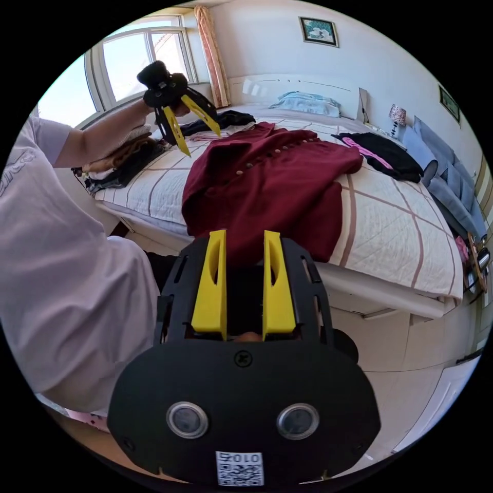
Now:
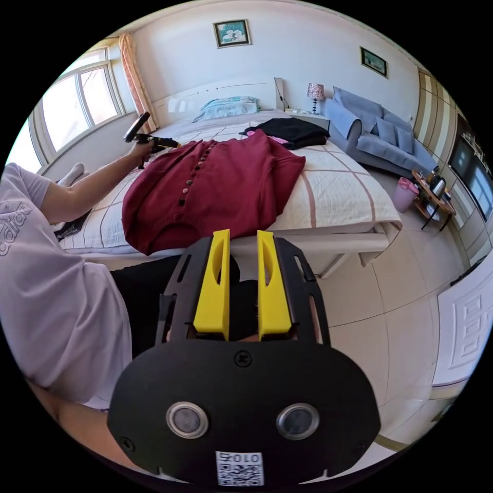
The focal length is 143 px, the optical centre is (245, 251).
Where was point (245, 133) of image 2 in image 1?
[340, 138]
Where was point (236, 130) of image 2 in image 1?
[326, 130]
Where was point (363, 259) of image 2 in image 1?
[413, 317]
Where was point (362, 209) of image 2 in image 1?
[446, 280]
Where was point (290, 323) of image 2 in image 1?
on the gripper
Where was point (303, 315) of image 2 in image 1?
on the gripper
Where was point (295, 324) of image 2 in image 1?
on the gripper
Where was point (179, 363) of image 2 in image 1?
on the gripper
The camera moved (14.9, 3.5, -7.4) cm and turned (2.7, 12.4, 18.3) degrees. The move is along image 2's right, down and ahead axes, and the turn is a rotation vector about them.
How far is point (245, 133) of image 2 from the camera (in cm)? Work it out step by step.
Match in image 1: (340, 138)
Lens distortion: too large to triangulate
Depth by eye ≈ 62.0 cm
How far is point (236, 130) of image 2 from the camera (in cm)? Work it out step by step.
Match in image 1: (326, 130)
Lens distortion: too large to triangulate
Depth by eye ≈ 71.8 cm
